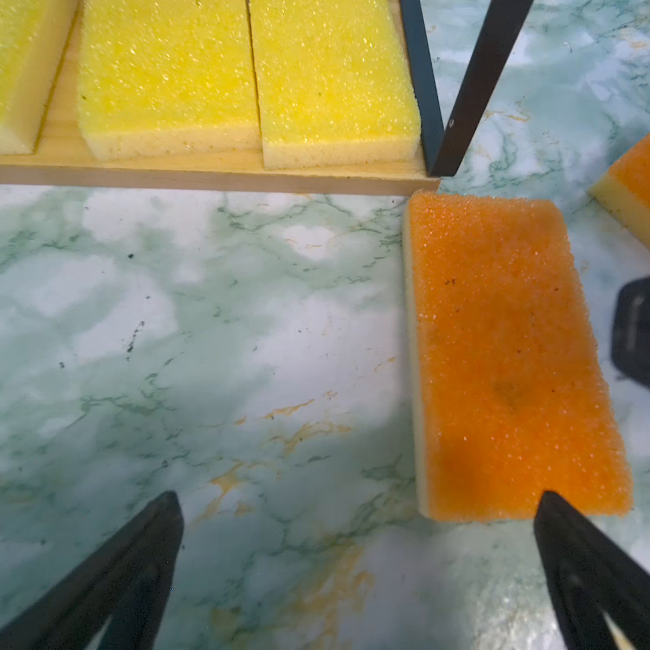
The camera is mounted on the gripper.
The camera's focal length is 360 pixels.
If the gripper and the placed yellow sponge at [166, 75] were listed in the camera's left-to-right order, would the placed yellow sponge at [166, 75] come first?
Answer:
yes
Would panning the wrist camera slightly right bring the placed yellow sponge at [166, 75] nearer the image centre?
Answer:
no
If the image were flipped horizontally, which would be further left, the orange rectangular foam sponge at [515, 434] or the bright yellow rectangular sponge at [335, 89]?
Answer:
the orange rectangular foam sponge
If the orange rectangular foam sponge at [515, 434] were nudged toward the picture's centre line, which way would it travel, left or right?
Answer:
left
